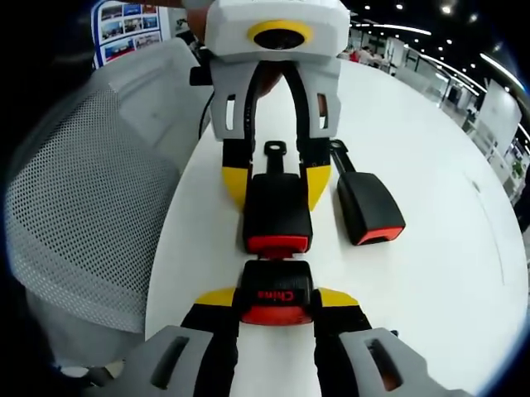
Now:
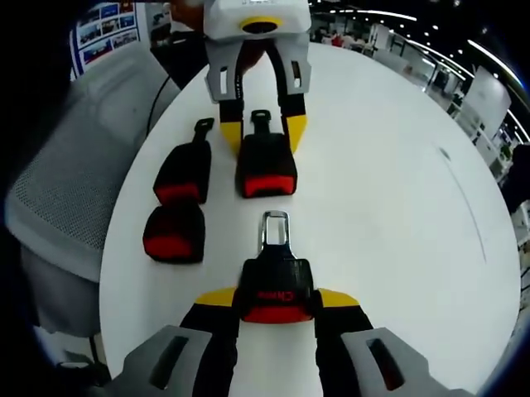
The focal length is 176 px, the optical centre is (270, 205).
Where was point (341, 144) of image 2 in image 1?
[405, 181]
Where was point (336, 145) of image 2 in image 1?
[401, 182]
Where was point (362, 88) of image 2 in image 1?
[402, 113]
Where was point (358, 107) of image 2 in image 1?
[406, 137]
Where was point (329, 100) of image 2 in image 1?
[382, 128]
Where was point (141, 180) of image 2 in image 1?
[195, 207]
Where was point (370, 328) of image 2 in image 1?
on the gripper
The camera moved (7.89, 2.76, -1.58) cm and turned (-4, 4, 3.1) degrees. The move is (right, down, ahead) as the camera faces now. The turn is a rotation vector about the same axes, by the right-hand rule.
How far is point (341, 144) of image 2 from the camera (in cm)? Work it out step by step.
Match in image 1: (405, 181)
Lens distortion: too large to triangulate
Estimated depth ≈ 22.7 cm
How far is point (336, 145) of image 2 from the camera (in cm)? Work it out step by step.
Match in image 1: (401, 182)
Lens distortion: too large to triangulate
Estimated depth ≈ 22.5 cm
